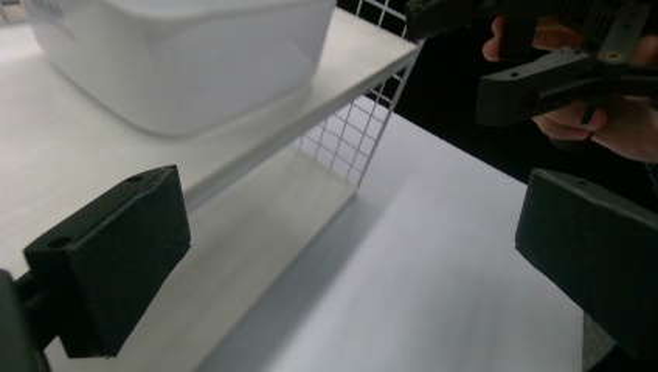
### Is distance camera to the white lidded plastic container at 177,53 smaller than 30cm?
yes

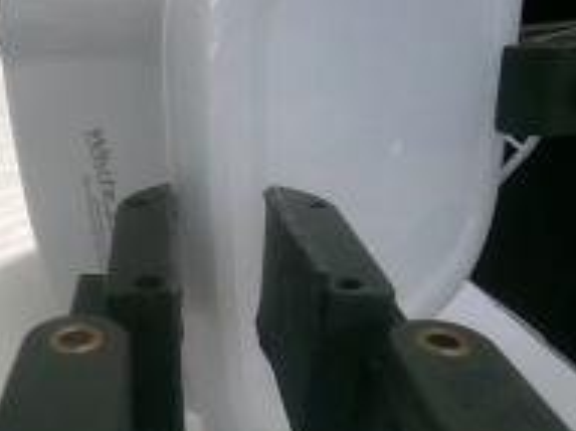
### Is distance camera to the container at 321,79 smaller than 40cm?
yes

